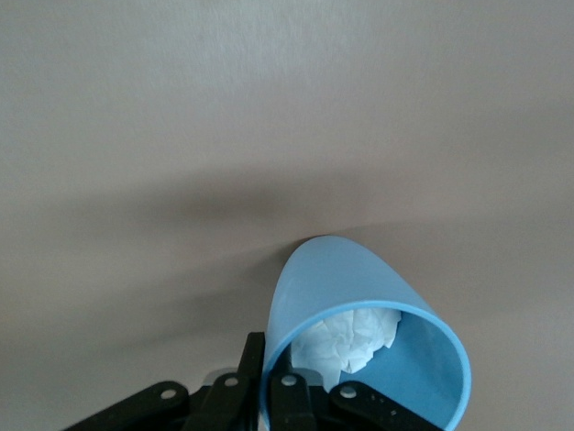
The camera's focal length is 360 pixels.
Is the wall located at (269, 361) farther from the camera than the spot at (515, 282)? no
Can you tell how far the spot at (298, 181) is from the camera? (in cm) Approximately 21cm.
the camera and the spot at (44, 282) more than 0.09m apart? yes
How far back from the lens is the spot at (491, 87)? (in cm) Roughly 21cm.
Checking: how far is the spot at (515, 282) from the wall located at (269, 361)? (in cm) Best guess: 22cm.
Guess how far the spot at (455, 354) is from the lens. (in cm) Close to 14cm.
